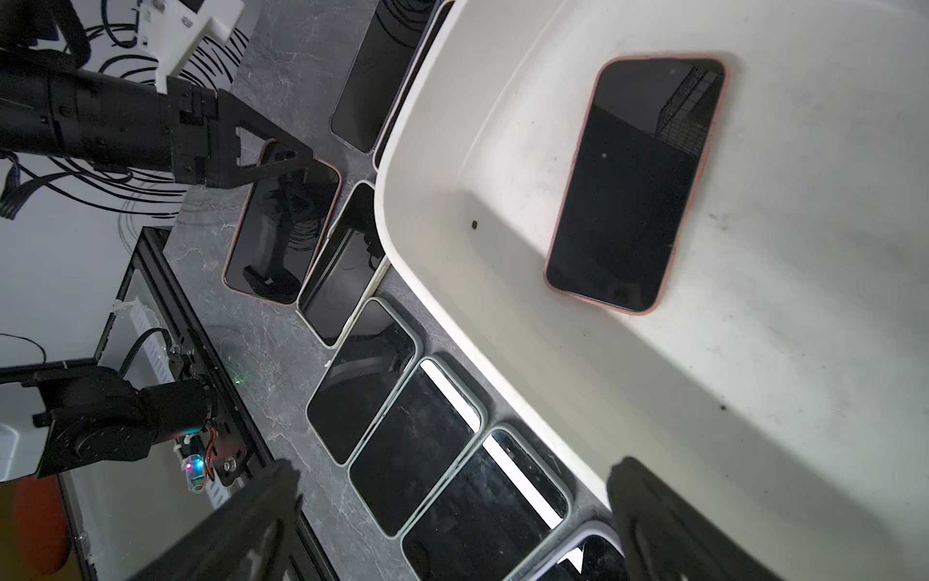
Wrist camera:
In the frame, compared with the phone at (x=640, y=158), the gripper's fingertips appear lower.
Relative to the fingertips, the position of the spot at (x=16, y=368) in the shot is higher.
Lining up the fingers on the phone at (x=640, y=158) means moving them 0.12 m right and 0.07 m up.
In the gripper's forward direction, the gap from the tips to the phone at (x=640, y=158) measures 0.16 m.
